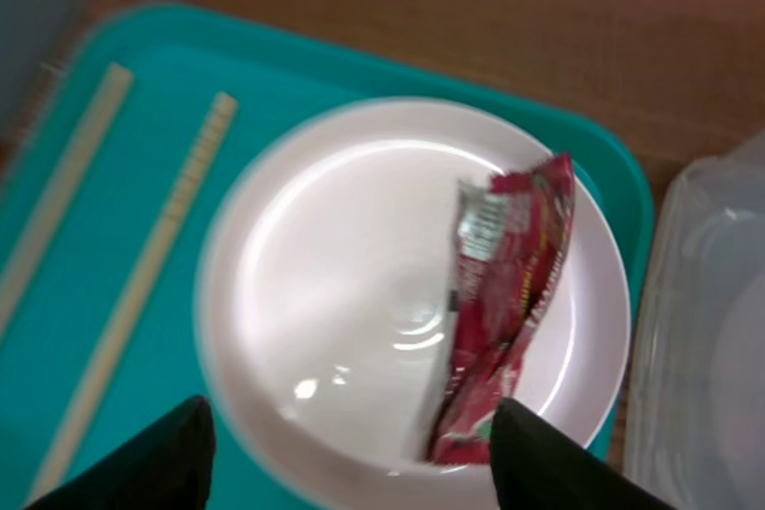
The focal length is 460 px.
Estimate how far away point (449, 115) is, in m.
0.222
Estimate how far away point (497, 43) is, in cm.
25.8
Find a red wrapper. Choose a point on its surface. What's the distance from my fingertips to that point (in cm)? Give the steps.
Where the fingertips would meet: at (349, 421), depth: about 9.5 cm
Red wrapper: at (513, 214), depth: about 20.6 cm
Ahead = object depth - fingertip depth = 20.6 - 9.5 = 11.1 cm
Right of the fingertips: about 7.4 cm
Down from the fingertips: about -5.2 cm
Straight-line distance = sqrt(ahead^2 + right^2 + down^2) = sqrt(11.1^2 + 7.4^2 + (-5.2)^2) = 14.3 cm
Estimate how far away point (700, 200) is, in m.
0.221
